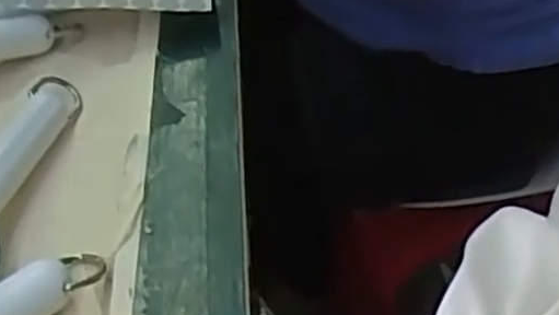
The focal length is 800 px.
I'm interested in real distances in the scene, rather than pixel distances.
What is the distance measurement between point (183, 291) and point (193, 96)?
0.430 feet

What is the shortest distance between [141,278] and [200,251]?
0.031 meters

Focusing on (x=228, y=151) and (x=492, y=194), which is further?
(x=492, y=194)

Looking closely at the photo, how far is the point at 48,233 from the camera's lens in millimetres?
401

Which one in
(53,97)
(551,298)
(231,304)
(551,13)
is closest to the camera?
(551,298)

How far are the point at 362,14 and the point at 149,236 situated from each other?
29.6 cm

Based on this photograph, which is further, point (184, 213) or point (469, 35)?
point (469, 35)

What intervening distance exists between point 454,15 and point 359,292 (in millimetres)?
412

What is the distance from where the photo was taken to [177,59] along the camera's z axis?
49.3 centimetres

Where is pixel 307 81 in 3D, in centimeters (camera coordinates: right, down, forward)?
(2.3, -6.2, 64.7)

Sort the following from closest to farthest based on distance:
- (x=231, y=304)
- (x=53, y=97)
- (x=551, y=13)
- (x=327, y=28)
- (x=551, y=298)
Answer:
(x=551, y=298) → (x=231, y=304) → (x=53, y=97) → (x=551, y=13) → (x=327, y=28)

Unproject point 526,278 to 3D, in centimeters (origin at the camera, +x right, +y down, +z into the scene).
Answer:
(9.1, 4.4, 29.6)

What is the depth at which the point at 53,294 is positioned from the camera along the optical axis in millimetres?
364

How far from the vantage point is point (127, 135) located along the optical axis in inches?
17.64

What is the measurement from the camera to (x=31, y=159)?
424 mm

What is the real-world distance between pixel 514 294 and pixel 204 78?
0.240 metres

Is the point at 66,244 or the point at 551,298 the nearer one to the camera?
the point at 551,298

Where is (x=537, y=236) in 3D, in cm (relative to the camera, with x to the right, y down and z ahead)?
(10.0, 3.1, 31.3)

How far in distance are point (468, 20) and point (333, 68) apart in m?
0.118

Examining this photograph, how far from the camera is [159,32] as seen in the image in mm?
489

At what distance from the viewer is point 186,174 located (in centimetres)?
42.7

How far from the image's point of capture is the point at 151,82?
1.561ft

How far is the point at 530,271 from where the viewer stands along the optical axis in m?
0.298
